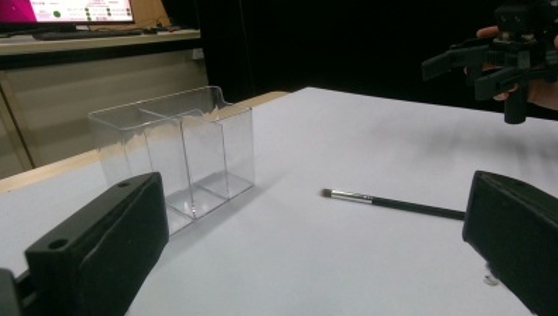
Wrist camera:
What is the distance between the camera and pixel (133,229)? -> 7.4 centimeters
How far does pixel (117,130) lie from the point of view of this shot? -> 20.8 centimeters
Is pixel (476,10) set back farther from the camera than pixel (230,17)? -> no
